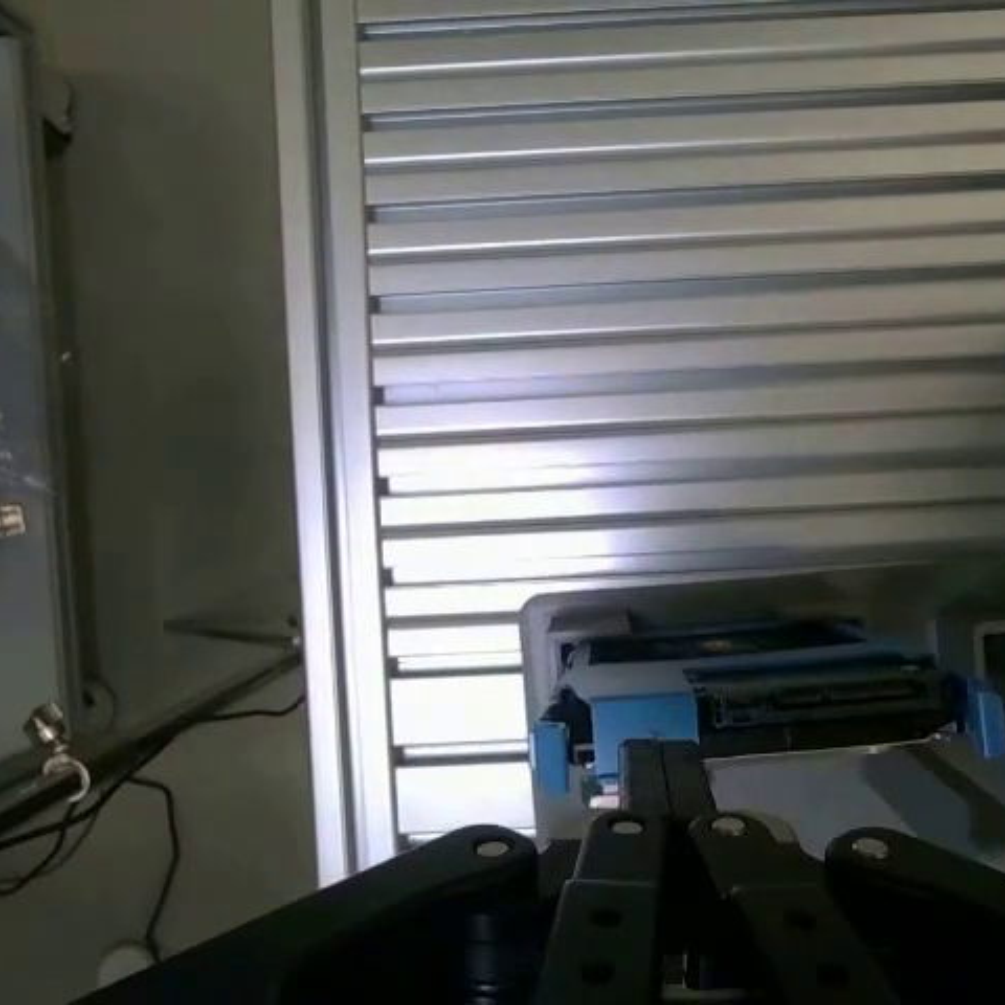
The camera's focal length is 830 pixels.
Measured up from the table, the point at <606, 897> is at 275 millimeters.
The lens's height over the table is 362 millimeters.
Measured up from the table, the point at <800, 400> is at 0 millimeters.
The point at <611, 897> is 275 millimeters above the table.
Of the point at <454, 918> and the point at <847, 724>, the point at <454, 918> is higher.
